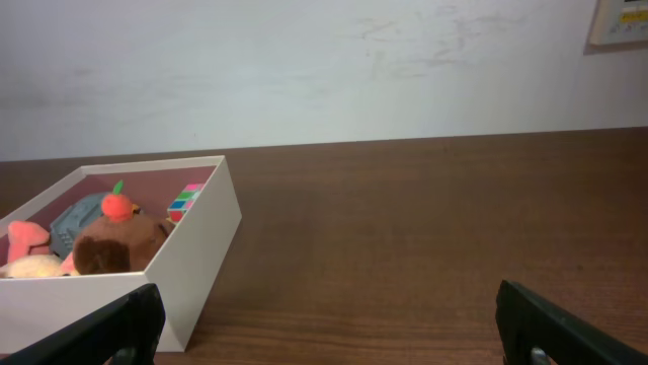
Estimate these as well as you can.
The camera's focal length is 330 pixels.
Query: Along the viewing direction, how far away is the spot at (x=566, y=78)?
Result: 52.7 cm
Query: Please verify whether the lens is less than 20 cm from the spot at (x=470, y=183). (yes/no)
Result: no
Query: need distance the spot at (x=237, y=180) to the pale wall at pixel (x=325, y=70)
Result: 24.0 cm
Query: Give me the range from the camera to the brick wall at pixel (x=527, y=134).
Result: brick wall not found
